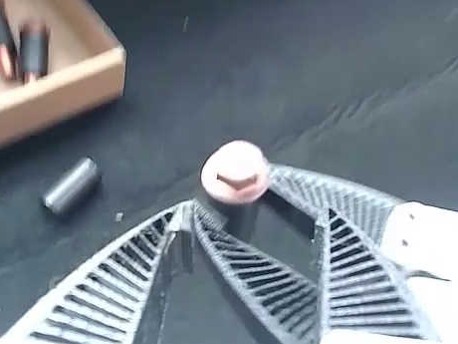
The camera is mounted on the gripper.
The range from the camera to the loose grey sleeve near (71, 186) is 10 in.
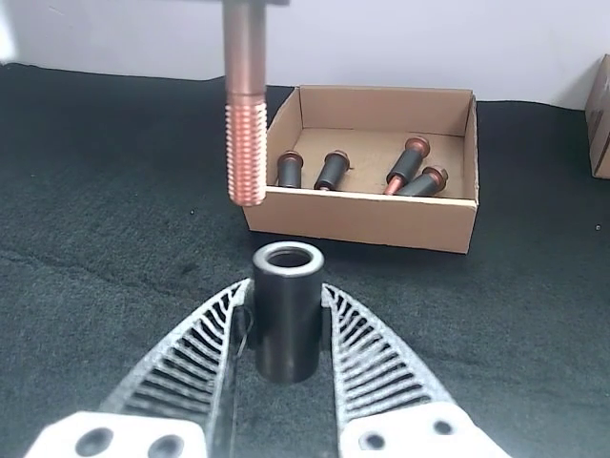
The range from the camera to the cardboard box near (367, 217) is 11 in.
